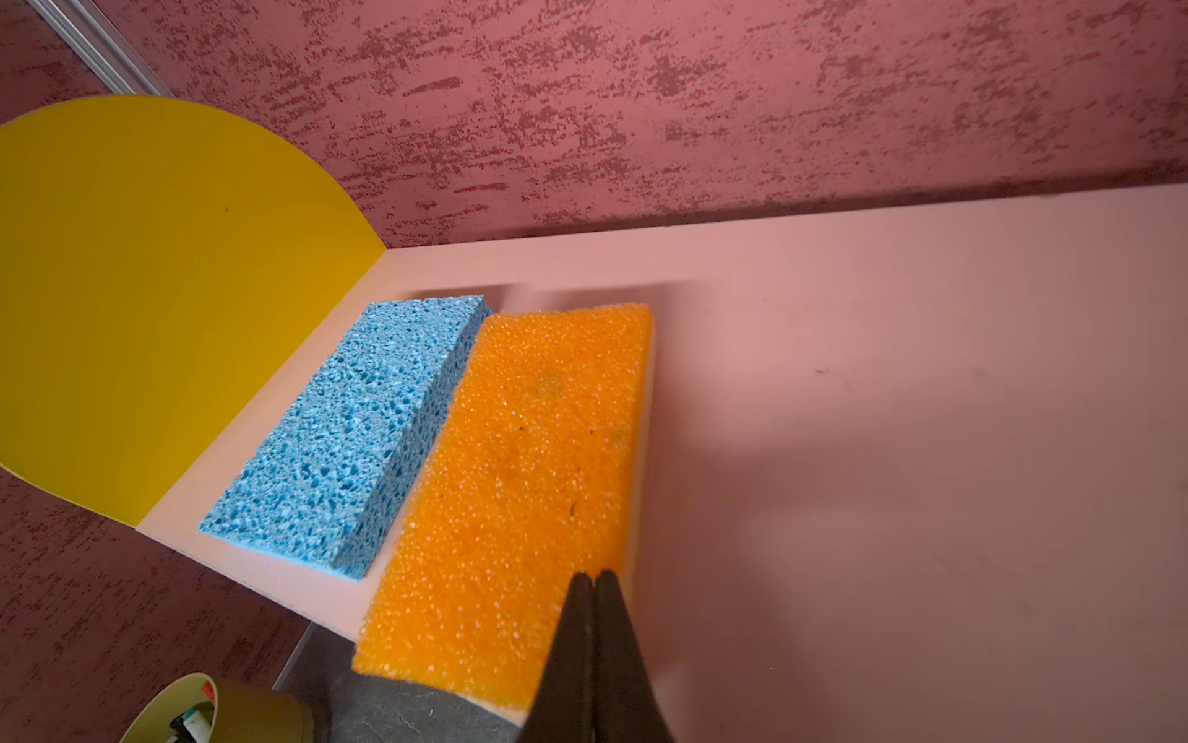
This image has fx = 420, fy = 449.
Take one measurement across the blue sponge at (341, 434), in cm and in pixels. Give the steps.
Real span ≈ 11.8 cm
Edges: (279, 556), (410, 300)
Span in pixels = √((410 − 279)² + (556 − 300)²) = 288 px
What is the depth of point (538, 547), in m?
0.11
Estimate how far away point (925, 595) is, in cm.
9.6
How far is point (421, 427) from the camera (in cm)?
16.6
